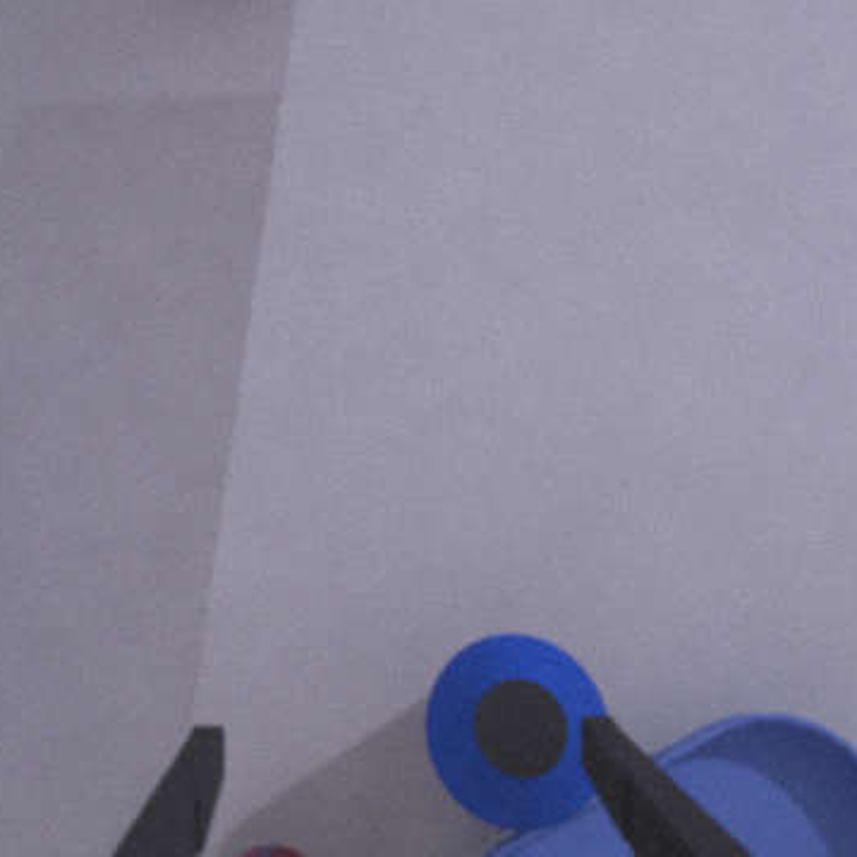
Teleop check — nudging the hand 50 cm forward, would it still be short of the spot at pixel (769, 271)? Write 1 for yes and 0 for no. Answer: 0
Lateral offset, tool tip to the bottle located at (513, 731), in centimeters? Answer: 4.2 cm right.
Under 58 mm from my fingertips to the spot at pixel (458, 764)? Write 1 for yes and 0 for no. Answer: 0
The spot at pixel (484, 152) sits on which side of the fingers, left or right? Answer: Right, I think.
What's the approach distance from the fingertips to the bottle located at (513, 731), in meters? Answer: The bottle located at (513, 731): 0.094 m.
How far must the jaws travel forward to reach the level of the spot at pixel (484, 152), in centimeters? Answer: Something like 38.4 cm.
